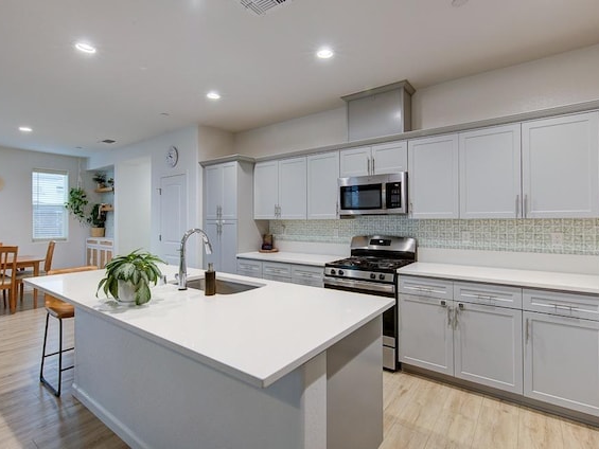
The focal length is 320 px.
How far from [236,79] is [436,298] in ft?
9.05

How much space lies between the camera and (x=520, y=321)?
2284 millimetres

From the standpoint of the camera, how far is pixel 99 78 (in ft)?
10.5

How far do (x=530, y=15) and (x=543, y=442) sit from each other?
2772 mm

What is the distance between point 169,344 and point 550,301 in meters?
2.41

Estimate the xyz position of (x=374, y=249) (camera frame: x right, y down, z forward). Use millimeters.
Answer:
(843, 279, 3582)

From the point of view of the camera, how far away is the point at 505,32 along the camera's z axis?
235cm

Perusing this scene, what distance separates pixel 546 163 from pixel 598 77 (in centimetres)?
82

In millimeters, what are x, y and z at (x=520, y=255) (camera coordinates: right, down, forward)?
(1954, 278, 2807)

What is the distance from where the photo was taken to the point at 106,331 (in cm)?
211

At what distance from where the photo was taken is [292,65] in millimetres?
2896

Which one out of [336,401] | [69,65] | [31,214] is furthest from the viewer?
[31,214]

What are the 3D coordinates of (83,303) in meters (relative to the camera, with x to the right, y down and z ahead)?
(-1.16, 0.42, 1.77)

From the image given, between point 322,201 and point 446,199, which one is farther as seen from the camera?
point 322,201

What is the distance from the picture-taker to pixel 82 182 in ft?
23.9

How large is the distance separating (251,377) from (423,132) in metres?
2.77

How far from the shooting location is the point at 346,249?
3938 millimetres

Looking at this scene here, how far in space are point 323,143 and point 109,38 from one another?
95.4 inches

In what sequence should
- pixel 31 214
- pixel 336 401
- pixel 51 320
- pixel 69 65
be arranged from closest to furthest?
pixel 336 401, pixel 69 65, pixel 51 320, pixel 31 214

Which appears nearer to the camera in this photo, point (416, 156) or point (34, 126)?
point (416, 156)

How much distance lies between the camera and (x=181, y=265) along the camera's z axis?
2.12m

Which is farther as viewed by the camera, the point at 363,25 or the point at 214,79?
the point at 214,79

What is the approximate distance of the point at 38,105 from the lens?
3948mm
